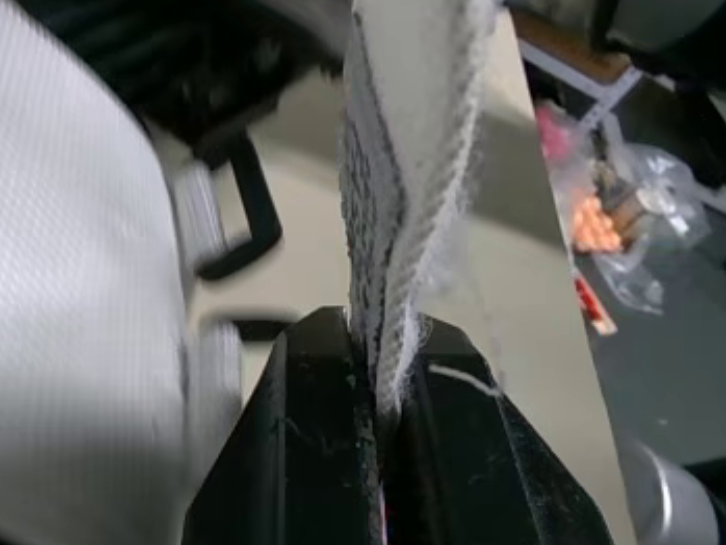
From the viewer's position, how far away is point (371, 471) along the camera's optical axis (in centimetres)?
6.4

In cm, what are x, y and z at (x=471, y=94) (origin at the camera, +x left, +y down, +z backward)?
(-0.8, -1.3, -6.0)

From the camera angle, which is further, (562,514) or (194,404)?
(194,404)

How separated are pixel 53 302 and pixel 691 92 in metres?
0.260

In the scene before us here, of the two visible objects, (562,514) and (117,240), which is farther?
(117,240)

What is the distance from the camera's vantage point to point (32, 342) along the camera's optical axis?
8.9 centimetres

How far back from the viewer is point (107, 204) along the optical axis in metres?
0.116

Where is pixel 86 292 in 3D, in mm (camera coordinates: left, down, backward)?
(35, 2, -100)

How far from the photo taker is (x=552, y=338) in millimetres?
271

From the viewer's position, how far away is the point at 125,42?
157 millimetres

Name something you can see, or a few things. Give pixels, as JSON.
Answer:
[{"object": "white strap", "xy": [421, 84]}]

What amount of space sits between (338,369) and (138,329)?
38 mm

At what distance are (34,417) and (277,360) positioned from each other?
0.096 feet

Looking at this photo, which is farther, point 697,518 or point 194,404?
point 697,518

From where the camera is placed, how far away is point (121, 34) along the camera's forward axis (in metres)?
0.157

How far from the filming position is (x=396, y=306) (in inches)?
2.75

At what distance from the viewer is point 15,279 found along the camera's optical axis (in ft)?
0.305

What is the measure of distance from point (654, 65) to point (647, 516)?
0.199 m
